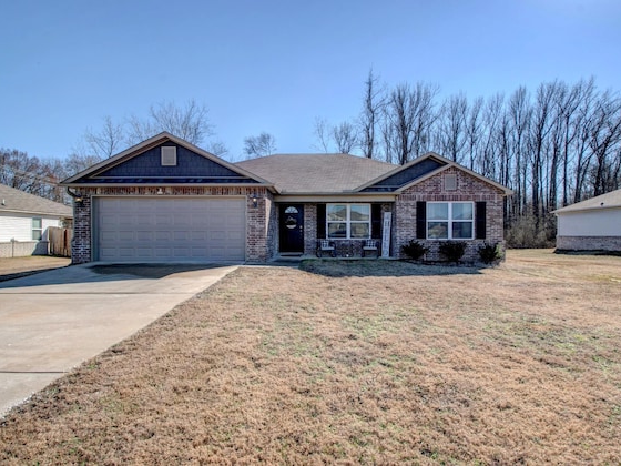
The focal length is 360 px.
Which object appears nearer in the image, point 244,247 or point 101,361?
point 101,361

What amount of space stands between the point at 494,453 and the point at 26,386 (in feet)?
12.6

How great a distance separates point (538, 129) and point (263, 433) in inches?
1536

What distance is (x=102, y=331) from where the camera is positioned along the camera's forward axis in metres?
4.73

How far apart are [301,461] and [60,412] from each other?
193 cm

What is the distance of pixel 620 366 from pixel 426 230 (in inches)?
394

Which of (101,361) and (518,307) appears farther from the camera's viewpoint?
(518,307)

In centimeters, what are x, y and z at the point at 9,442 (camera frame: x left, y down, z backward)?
(201, 139, -230)

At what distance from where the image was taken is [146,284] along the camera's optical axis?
810 centimetres

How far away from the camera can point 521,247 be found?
93.3ft

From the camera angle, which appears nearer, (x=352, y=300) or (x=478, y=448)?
(x=478, y=448)

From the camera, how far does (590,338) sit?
4.79 m

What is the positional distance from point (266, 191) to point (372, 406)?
10253 millimetres

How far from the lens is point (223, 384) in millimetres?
3201

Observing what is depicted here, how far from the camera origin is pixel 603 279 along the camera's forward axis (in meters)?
10.6

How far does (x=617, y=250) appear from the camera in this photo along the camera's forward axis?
2100 cm

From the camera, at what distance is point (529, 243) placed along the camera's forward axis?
92.9 feet

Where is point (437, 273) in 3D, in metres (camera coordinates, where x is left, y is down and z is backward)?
(-3.78, 1.21, -10.77)

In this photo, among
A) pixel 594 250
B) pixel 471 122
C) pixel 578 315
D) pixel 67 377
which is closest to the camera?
pixel 67 377

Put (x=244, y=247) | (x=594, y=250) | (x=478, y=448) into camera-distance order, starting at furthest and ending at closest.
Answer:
(x=594, y=250) → (x=244, y=247) → (x=478, y=448)

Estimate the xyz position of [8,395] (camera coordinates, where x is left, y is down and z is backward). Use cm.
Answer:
(259, 139, -296)

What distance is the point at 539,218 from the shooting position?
31120 mm

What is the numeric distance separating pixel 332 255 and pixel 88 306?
957 centimetres
